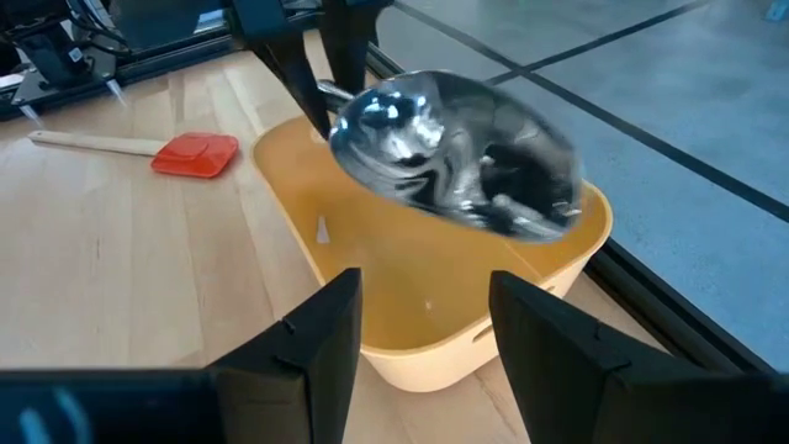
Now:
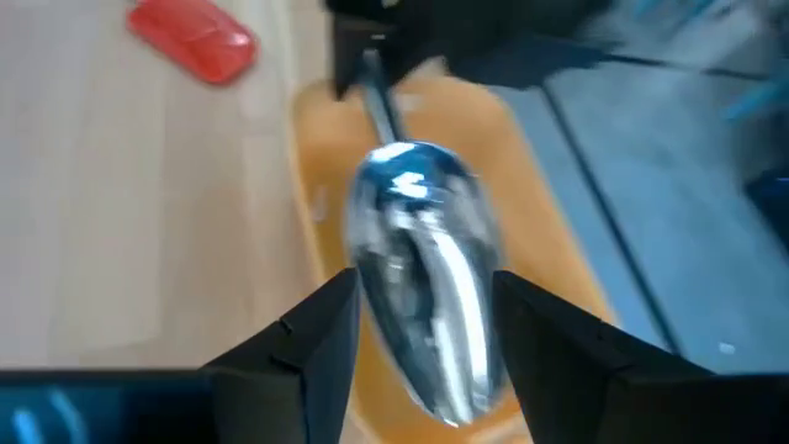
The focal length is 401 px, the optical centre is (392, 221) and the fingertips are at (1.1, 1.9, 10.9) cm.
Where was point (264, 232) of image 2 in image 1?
[269, 255]
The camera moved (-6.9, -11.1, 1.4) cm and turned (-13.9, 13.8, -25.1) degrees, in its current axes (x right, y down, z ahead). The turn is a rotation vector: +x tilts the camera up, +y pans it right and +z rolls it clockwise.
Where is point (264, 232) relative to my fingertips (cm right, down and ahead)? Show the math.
Same point in image 1: (269, 255)
Lens distortion: small
Without the rotation = (269, 255) rotated by (13.9, -13.8, 25.1) degrees = (170, 71)
Disparity in y = 71 − 232 = -161 px
Pixels from centre = 71 − 221 = -150 px
Depth = (focal length × move down − pixels from centre × move ahead) ÷ disparity = (401 × (-11.1) − (-150) × 1.4) ÷ (-161) = (-4451.1 − (-210)) ÷ (-161) = -4241.1 ÷ (-161) = 26.3 cm
Right of the camera = (x − centre x) × depth ÷ focal length = (264 − 392) × 26.3 ÷ 401 = -8.4 cm
Down from the camera = (y − centre y) × depth ÷ focal length = (232 − 221) × 26.3 ÷ 401 = 0.7 cm
Offset = (right, down, depth) − fingertips = (-8.4, 0.7, 26.3) − (1.1, 1.9, 10.9) = (-9.5, -1.2, 15.4) cm
Between the fingers? no
